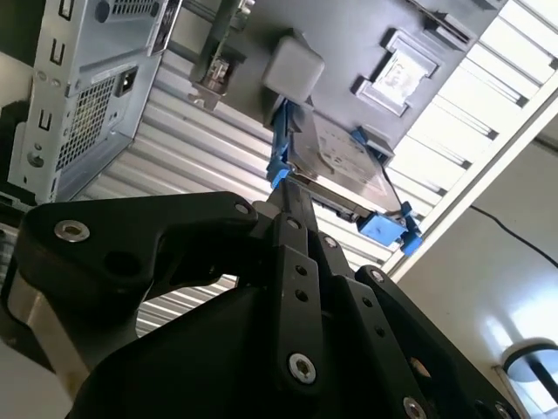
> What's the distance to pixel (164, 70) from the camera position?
It's about 330 mm away.
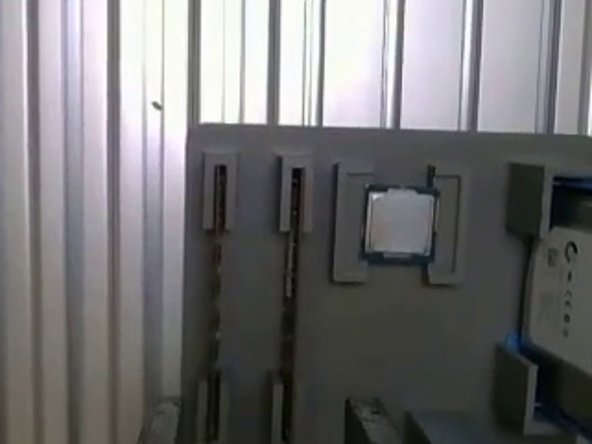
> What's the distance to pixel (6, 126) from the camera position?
It's about 349 mm away.
